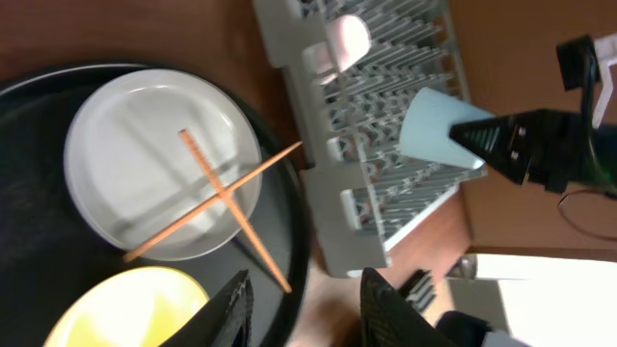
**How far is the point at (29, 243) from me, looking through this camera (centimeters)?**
around 23.7 centimeters

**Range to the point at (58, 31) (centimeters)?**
around 27.3 centimeters

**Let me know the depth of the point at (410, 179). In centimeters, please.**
around 61.5 centimeters

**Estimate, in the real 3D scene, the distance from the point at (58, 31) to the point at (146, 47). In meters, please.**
around 0.072 meters

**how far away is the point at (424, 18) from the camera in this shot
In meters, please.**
around 0.714 meters

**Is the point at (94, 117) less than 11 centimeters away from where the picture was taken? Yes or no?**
no

